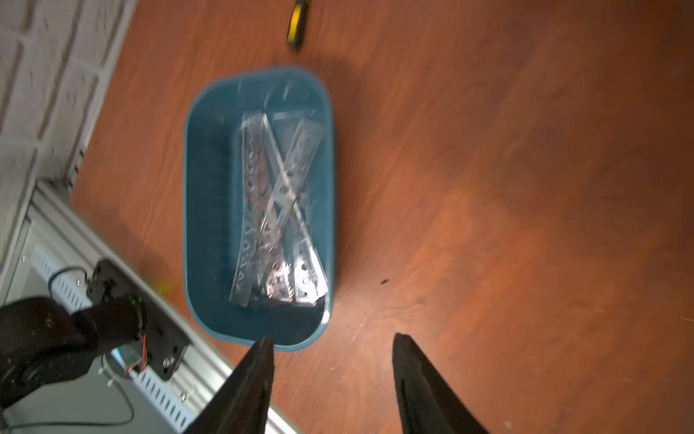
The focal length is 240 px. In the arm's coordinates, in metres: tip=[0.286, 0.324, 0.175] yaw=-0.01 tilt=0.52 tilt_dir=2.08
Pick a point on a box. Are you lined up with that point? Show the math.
Box: at (210, 187)
Where the gripper would land: (383, 263)
Error right in the picture ≈ -0.198 m
Error up in the picture ≈ 0.076 m
Picture right, in the arm's axes = (cos(yaw), sin(yaw)) = (cos(-0.01), sin(-0.01)) = (1.000, -0.010)
Picture up, in the arm's axes = (-sin(yaw), cos(yaw)) = (0.010, 1.000)
Move = error right * picture right + error up * picture up = -0.198 * (1.000, -0.010) + 0.076 * (0.010, 1.000) = (-0.197, 0.078) m
New position = tip + move = (0.286, 0.324) + (-0.197, 0.078) = (0.089, 0.402) m
Length of the move = sqrt((-0.197)^2 + 0.078^2) = 0.212 m
Lined up (within 0.02 m)? 0.212 >= 0.02, so no
